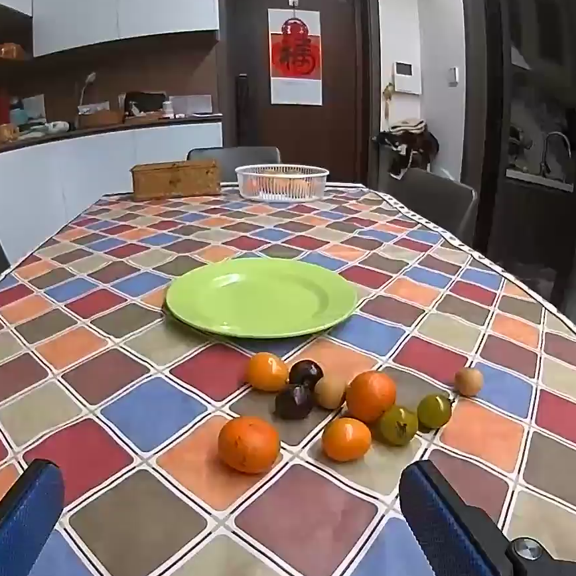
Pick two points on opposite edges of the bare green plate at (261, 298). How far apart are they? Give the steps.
True span ≈ 22.4 cm
Edges: (164, 298), (360, 298)
Span in pixels = 360 - 164 = 196 px
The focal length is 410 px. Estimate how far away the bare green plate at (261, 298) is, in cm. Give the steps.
Distance = focal length · true span / span in pixels = 410 · 22.4 / 196 = 46.9 cm
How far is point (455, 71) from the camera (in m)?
1.559
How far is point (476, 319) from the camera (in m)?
0.444
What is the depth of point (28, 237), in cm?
159.6
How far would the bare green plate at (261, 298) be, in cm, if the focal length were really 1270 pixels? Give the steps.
Distance = focal length · true span / span in pixels = 1270 · 22.4 / 196 = 145.1 cm
